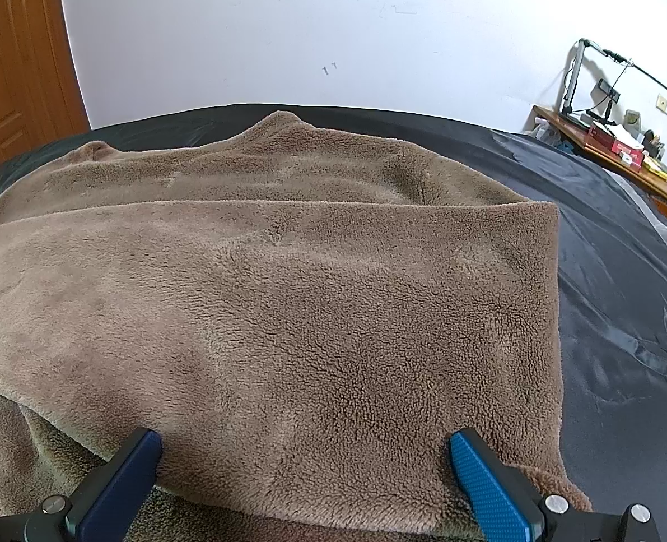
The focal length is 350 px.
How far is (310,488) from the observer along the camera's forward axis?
0.282 feet

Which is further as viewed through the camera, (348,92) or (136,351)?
(348,92)

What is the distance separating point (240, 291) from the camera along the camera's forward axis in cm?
13.2

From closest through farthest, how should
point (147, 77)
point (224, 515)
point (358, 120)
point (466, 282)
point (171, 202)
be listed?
1. point (224, 515)
2. point (466, 282)
3. point (171, 202)
4. point (358, 120)
5. point (147, 77)

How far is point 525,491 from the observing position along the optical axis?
64 mm

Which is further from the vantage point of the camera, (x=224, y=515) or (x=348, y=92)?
(x=348, y=92)

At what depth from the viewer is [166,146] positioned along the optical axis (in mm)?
311

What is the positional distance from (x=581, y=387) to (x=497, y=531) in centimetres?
11.2

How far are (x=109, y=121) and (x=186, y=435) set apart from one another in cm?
186.1

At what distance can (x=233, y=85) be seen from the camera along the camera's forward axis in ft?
4.438

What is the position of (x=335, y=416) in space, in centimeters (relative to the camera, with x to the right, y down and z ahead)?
(0.1, 4.5, 10.1)

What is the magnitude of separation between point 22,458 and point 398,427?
0.495 feet

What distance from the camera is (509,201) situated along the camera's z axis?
0.632ft

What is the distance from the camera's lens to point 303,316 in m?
0.126

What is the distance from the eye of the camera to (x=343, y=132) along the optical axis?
0.848 ft

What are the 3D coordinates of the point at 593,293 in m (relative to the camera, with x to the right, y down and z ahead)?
(0.177, 0.006, 0.187)

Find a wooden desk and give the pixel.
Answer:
(662,182)

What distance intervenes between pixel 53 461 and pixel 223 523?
73 millimetres
